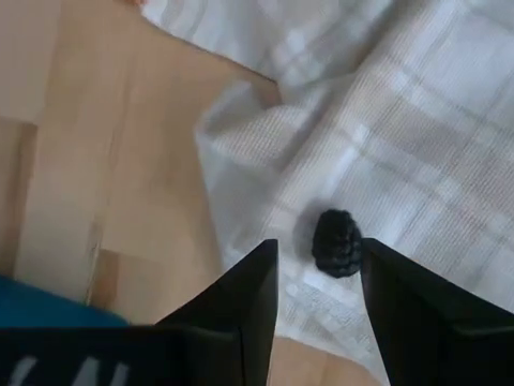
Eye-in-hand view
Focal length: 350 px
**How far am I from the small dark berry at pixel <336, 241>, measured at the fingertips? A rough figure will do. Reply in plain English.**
Close to 4 centimetres.

